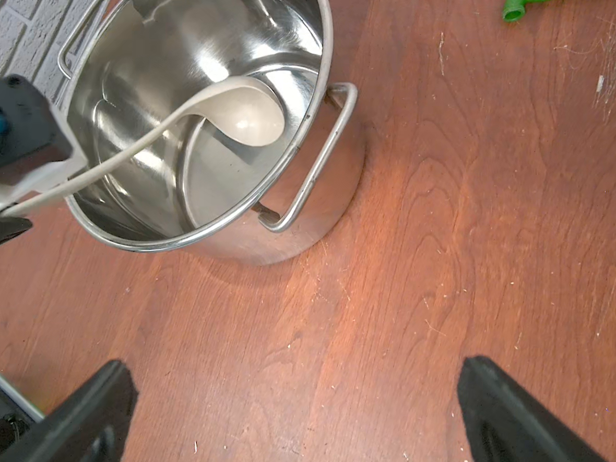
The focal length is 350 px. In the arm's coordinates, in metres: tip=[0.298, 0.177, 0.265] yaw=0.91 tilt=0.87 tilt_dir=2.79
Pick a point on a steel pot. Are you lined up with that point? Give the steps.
Steel pot: at (292, 246)
Spot straight below the gripper: (398, 338)
Offset right in the image ≈ -0.093 m
Offset up in the image ≈ 0.079 m
Image right, in the arm's axes = (cos(yaw), sin(yaw)) = (cos(0.91), sin(0.91)) = (0.614, 0.790)
Image up, in the arm's axes = (-sin(yaw), cos(yaw)) = (-0.790, 0.614)
Move = offset right × image right + offset up × image up = -0.093 × (0.614, 0.790) + 0.079 × (-0.790, 0.614) = (-0.120, -0.025) m
Goal = tip + move = (0.298, 0.177) + (-0.120, -0.025) = (0.178, 0.152) m
Distance to move = √((-0.120)² + (-0.025)²) = 0.123 m
Lined up (within 0.02 m)? 0.123 ≥ 0.02, so no
